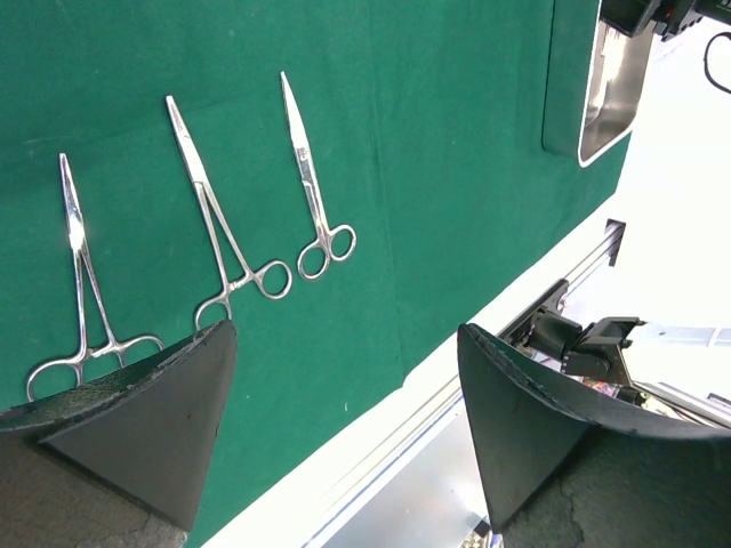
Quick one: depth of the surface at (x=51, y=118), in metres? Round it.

0.18

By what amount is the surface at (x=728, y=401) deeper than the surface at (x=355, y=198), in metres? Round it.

0.43

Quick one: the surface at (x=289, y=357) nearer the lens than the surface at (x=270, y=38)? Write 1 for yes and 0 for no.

0

